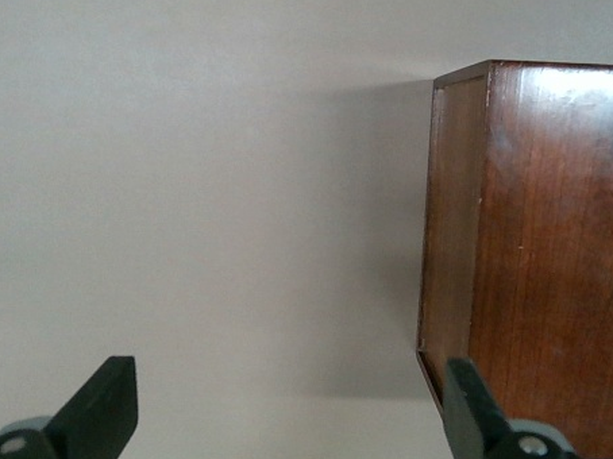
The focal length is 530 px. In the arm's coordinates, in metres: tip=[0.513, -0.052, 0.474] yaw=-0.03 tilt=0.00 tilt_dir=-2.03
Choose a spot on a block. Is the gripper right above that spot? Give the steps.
Block: pixel (586, 239)
Going straight down, the gripper lands at: (315, 203)
Offset right in the image: about 0.227 m
Offset up in the image: about -0.008 m
Image right, in the arm's axes = (cos(yaw), sin(yaw)) = (cos(-0.03), sin(-0.03)) = (1.000, -0.030)
Image up, in the arm's axes = (-sin(yaw), cos(yaw)) = (0.030, 1.000)
Move = offset right * image right + offset up * image up = 0.227 * (1.000, -0.030) + (-0.008) * (0.030, 1.000) = (0.227, -0.015) m
Target = tip + move = (0.513, -0.052) + (0.227, -0.015) = (0.740, -0.067) m
Distance to move = sqrt(0.227^2 + (-0.015)^2) = 0.227 m
Lined up (within 0.02 m)? 0.227 >= 0.02, so no
